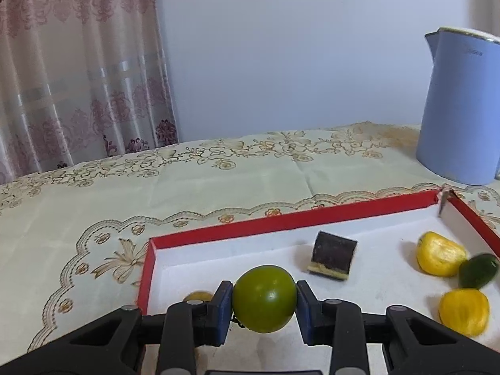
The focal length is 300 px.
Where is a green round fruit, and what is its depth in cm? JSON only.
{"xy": [265, 293], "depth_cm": 12.8}
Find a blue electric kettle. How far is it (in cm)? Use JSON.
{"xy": [466, 137], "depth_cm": 35.1}
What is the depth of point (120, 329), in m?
0.077
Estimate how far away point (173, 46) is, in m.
1.035
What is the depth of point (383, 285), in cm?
23.8
